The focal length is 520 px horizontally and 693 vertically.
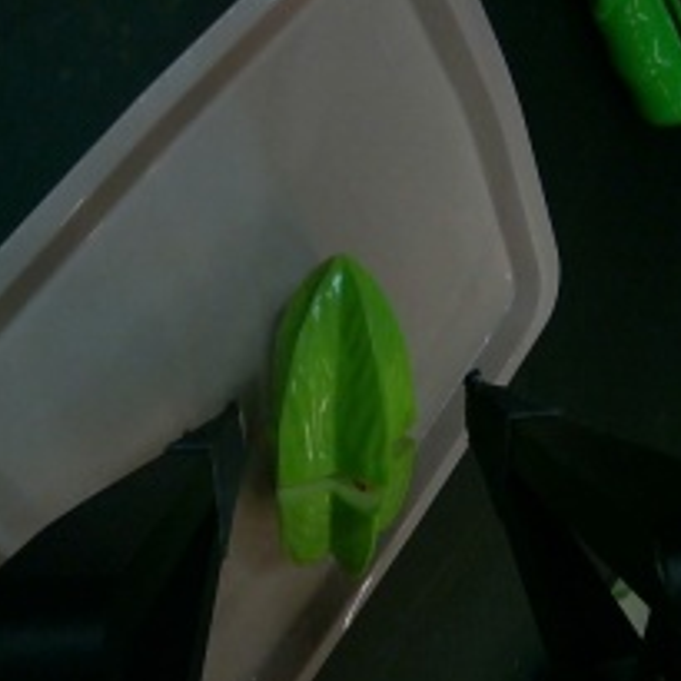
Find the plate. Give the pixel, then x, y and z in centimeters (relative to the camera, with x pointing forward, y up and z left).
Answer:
(121, 340), at (15.0, 0.0, 6.3)

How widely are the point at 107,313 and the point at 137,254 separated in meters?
0.01

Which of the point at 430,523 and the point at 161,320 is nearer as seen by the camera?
the point at 161,320

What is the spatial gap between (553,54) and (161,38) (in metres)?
0.16

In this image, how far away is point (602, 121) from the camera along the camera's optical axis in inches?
9.40

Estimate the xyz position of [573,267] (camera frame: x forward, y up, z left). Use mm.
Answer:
(245, 26, -110)

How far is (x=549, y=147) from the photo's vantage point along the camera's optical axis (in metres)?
0.23

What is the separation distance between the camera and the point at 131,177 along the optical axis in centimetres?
14.5

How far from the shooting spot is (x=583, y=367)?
10.24 inches

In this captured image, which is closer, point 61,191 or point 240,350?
point 61,191

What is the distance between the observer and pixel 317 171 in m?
0.17

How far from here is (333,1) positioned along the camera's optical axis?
0.545 feet

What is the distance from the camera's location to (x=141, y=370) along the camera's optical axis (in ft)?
0.50

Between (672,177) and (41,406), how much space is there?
29.6 centimetres

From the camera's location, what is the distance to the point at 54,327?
14.1cm

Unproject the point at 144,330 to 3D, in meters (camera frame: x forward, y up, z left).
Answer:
(0.152, 0.002, 0.057)

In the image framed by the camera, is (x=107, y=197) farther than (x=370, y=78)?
No

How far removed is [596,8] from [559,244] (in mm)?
76
